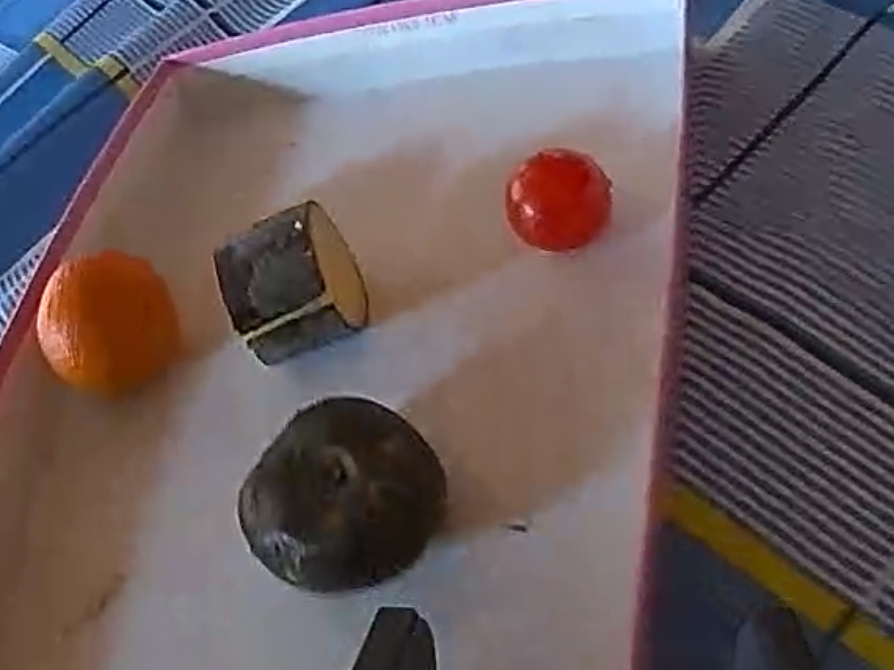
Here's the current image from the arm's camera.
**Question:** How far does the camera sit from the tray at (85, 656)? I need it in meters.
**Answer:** 0.209m from the camera.

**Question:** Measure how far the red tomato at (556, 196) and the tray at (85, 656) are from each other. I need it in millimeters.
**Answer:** They're about 163mm apart.

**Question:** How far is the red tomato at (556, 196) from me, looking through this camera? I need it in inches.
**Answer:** It's roughly 9.0in from the lens.

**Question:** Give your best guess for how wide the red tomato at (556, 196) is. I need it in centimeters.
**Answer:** It measures about 2.6cm.

